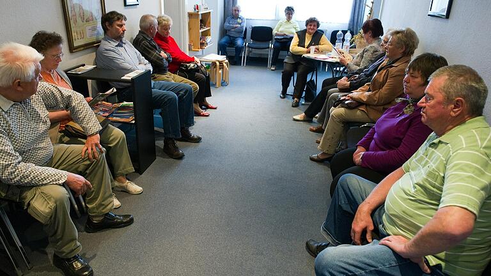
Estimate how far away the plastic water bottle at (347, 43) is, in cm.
427.3
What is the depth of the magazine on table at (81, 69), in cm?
265.0
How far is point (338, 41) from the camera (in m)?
4.48
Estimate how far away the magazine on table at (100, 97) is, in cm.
232.0
